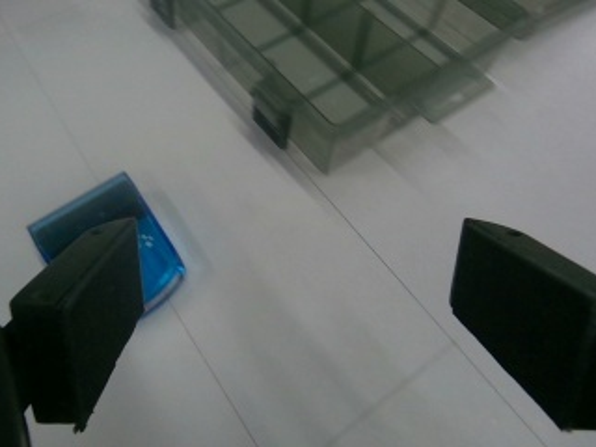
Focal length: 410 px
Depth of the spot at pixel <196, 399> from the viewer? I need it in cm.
Relative to the camera, the spot at pixel <196, 399> sits at a depth of 16.3 centimetres.

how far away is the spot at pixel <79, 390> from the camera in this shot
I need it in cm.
Looking through the camera, the spot at pixel <79, 390> is about 6.4 centimetres away.

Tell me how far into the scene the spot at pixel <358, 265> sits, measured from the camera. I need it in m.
Looking through the camera, the spot at pixel <358, 265> is about 0.195 metres away.

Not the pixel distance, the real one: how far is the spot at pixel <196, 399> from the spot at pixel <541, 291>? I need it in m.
Between the spot at pixel <196, 399> and the spot at pixel <541, 291>, the distance is 0.135 metres.

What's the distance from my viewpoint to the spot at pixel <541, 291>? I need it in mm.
The spot at pixel <541, 291> lies at roughly 77 millimetres from the camera.

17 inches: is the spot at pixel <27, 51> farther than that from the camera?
no

